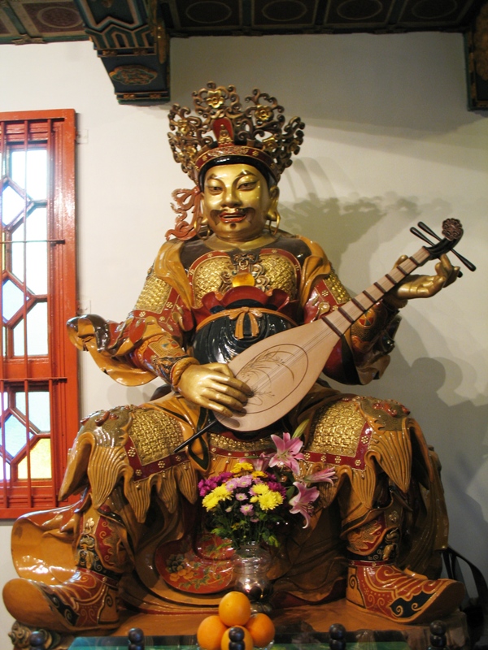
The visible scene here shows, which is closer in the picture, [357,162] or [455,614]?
[455,614]

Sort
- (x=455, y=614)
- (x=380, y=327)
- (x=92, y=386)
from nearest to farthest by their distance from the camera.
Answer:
(x=455, y=614) → (x=380, y=327) → (x=92, y=386)

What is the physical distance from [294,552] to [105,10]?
220 cm

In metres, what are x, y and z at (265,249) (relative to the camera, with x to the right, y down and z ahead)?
(0.08, -0.28, 2.68)

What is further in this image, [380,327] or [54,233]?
[54,233]

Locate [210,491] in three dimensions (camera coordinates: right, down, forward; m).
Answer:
(-0.10, 0.49, 2.12)

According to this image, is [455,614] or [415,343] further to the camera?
[415,343]

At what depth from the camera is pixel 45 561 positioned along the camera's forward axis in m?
2.30

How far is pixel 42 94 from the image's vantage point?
3406 mm

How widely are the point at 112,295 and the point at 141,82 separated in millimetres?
981

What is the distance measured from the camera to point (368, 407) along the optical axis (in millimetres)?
2279

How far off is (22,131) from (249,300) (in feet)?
4.98

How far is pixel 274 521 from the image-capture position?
2.06 m

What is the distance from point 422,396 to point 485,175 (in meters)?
1.06

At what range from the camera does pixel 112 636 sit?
1923mm

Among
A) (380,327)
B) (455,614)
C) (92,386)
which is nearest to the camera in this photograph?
(455,614)

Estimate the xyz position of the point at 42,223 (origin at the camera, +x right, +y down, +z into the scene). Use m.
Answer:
(-0.93, -0.47, 3.33)

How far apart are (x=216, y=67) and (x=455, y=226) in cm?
165

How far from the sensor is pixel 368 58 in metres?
3.43

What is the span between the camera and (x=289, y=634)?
1753 millimetres

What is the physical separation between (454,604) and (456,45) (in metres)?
2.60

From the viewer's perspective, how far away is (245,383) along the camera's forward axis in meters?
2.25

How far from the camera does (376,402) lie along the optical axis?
2.30 metres
